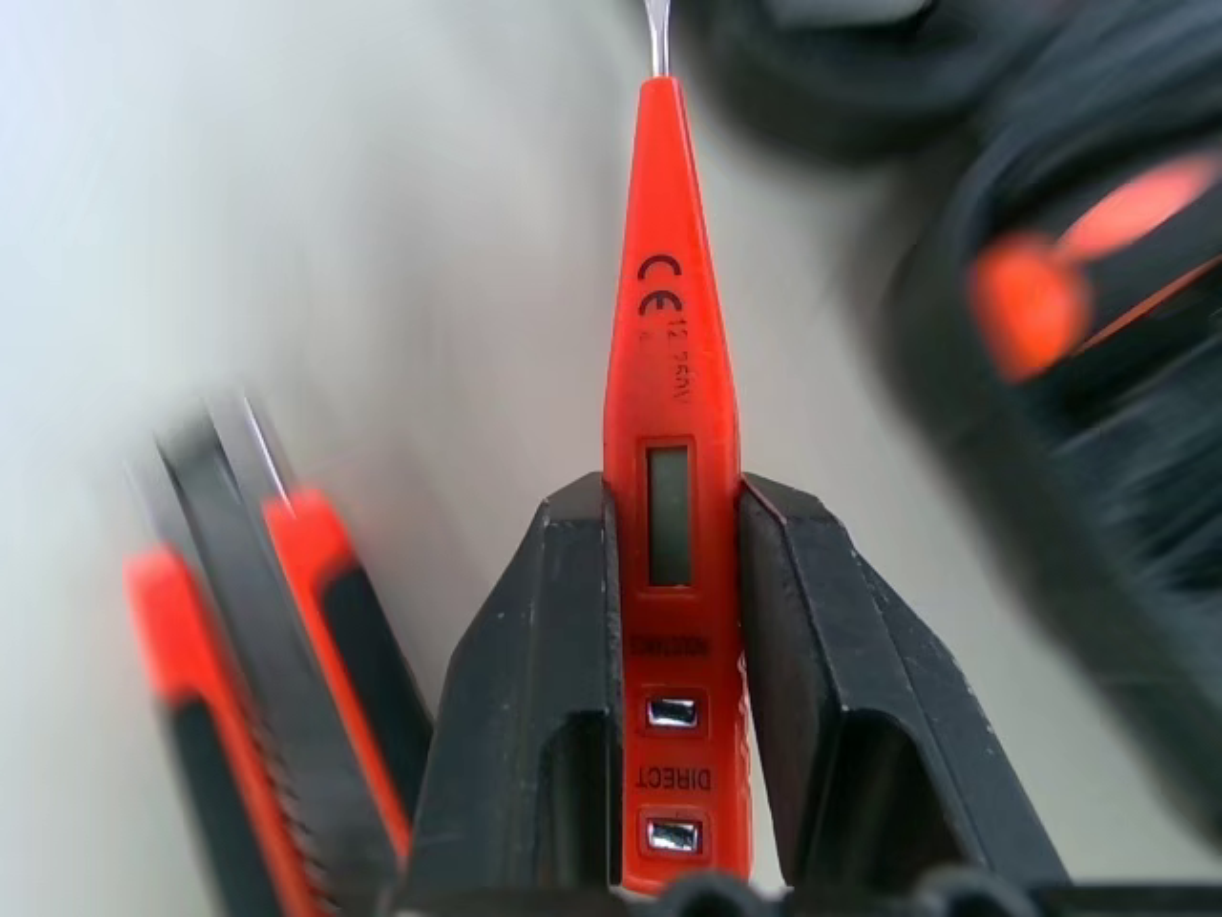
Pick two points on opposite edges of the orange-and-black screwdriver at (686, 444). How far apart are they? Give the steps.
True span ≈ 1.5 cm
Endpoints: (606, 448), (738, 442)
Apparent span = √((738 − 606)² + (448 − 442)²) = 132 px
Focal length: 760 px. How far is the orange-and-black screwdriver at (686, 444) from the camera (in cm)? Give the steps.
Distance = focal length × true span / apparent span = 760 × 1.5 / 132 = 8.6 cm
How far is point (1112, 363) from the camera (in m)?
0.131
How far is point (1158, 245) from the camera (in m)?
0.134
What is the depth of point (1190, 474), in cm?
12.8
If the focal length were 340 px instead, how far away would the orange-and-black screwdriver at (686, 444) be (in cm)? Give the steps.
Distance = focal length × true span / apparent span = 340 × 1.5 / 132 = 3.9 cm
